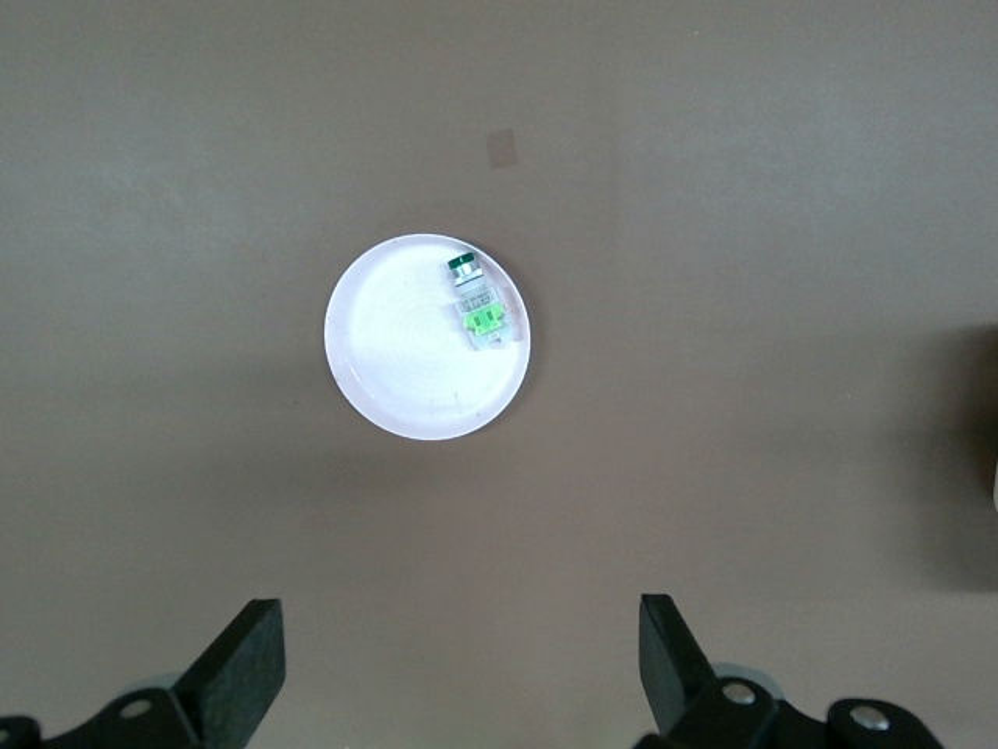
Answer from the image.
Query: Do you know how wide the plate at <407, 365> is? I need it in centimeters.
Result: I'd estimate 18.4 cm.
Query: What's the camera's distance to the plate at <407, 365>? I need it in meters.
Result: I'd estimate 0.557 m.
